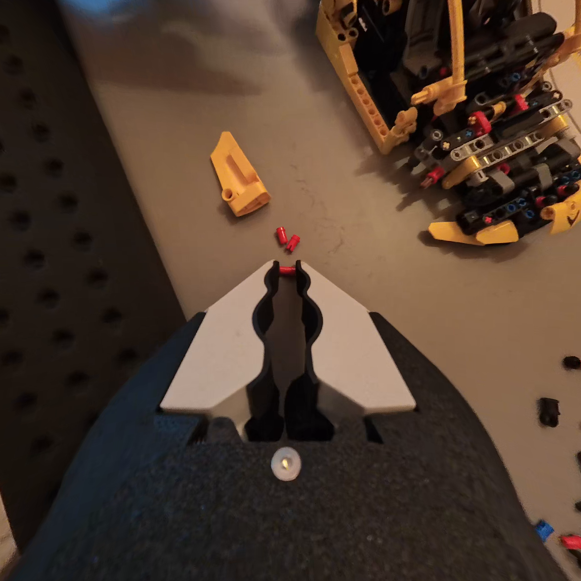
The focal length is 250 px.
[request] The dark perforated board at (56, 217) from the small red pin at (287, 270), distance (inches)? No need to be exact. Don't use digits.
[reply] Five inches
[request] closer one? the spot at pixel (553, 331) / the dark perforated board at (56, 217)
[reply] The dark perforated board at (56, 217)
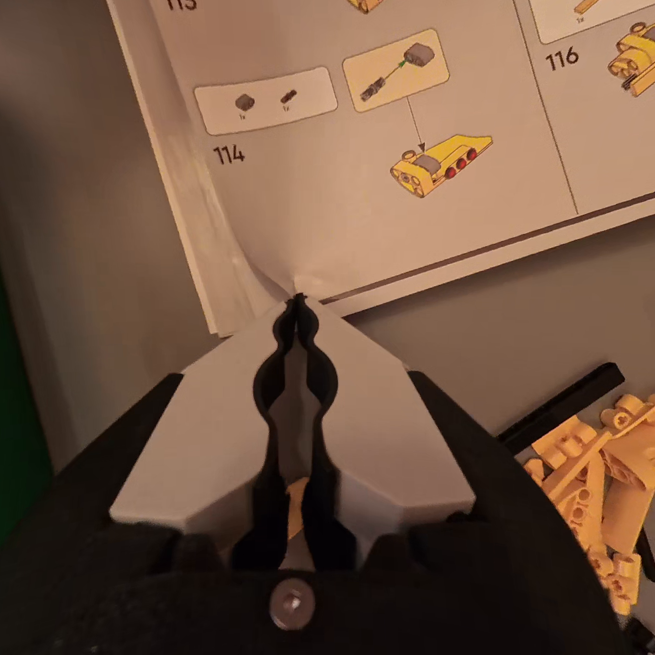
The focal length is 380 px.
[request] The black beam at (563, 399) from the instruction booklet at (339, 225), distance (inches)? No need to be exact. Don't use digits.
[reply] Five inches
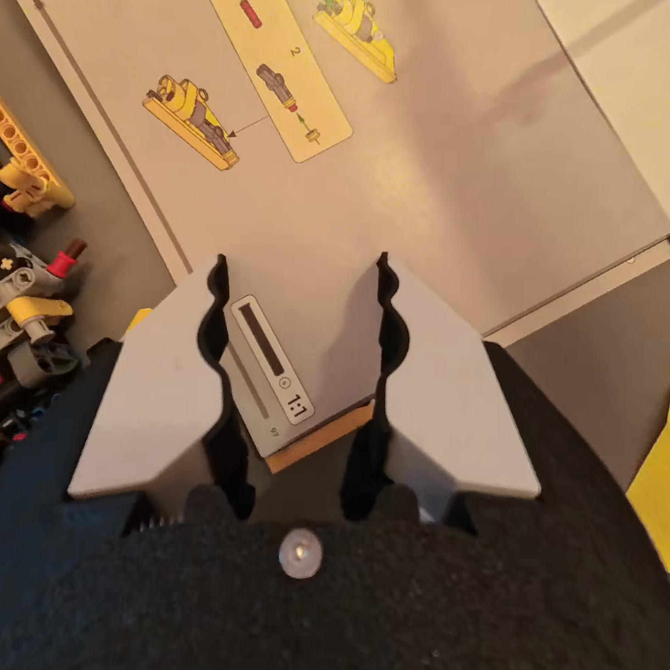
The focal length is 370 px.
[request] The spot at pixel (73, 328) from the spot at pixel (508, 457), distance (inches)? No need to be exact. Don't use digits.
[reply] Six inches
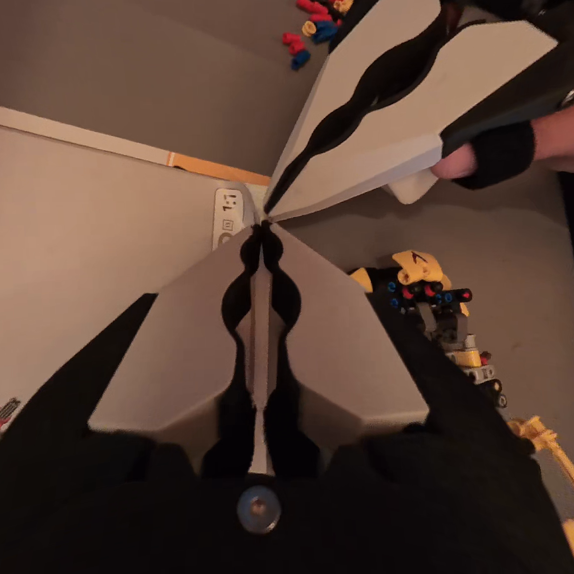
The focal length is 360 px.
[request] The spot at pixel (362, 307) from the open instruction booklet at (25, 225), distance (inches)? No need to be exact. Don't use digits.
[reply] Five inches
